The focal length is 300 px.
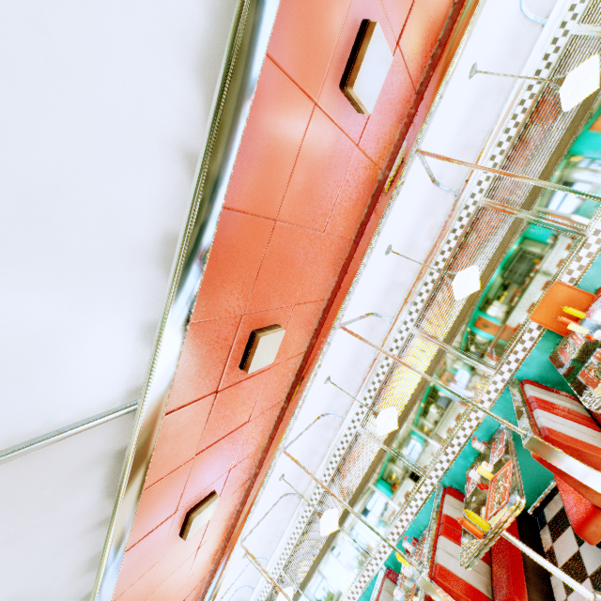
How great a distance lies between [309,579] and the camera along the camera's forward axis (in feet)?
19.8

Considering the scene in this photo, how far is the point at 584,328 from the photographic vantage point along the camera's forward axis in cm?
319

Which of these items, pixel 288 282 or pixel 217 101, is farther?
pixel 288 282

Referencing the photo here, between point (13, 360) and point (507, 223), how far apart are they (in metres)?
4.86

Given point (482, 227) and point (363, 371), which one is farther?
point (363, 371)

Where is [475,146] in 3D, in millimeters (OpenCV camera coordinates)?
(2295, -2012, 3938)

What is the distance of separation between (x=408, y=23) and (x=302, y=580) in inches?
340

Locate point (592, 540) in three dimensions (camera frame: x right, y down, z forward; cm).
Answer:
(243, 200, 250)

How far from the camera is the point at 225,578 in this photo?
5188 millimetres

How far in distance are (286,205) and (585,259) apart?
12.6 feet

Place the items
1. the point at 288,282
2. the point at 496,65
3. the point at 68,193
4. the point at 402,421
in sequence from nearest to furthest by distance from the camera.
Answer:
the point at 68,193 < the point at 288,282 < the point at 496,65 < the point at 402,421

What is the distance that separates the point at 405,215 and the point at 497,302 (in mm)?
1809

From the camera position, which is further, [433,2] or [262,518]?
[262,518]

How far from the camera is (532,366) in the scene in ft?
12.8

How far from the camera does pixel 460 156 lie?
3979 millimetres

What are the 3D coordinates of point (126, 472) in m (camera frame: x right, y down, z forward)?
(-0.88, 0.87, 1.52)

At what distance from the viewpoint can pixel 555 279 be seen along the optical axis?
12.2 feet

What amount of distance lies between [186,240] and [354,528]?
20.8 ft

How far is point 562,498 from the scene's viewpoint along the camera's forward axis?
291 centimetres

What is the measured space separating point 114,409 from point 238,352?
3.15ft

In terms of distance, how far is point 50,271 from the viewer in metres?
0.92

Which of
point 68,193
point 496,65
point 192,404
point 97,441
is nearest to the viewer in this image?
point 68,193

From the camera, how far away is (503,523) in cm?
273
